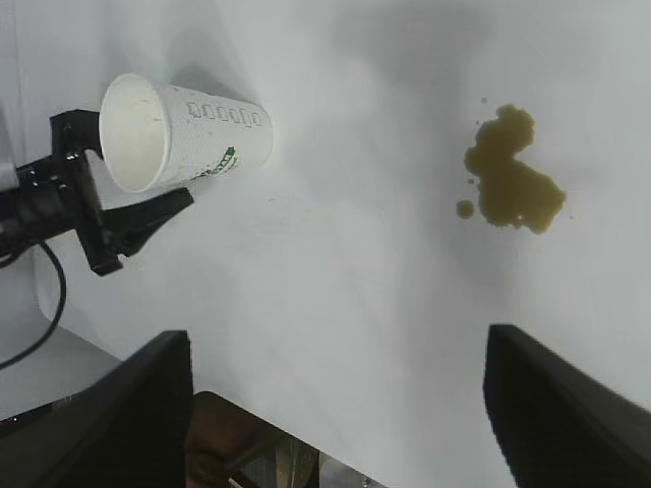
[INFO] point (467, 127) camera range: 0.317 metres
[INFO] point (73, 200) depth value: 0.373 metres
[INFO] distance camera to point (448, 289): 0.339 metres
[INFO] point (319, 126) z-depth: 0.385 metres
